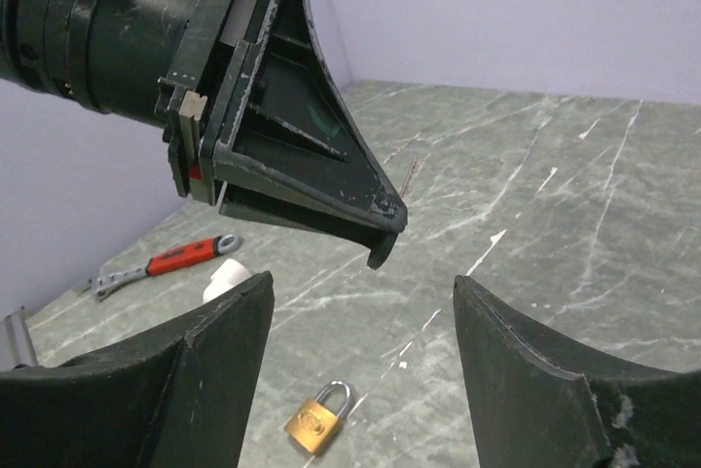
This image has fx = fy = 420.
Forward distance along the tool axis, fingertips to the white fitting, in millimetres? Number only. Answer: 180
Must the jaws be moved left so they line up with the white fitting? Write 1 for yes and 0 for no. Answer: 1
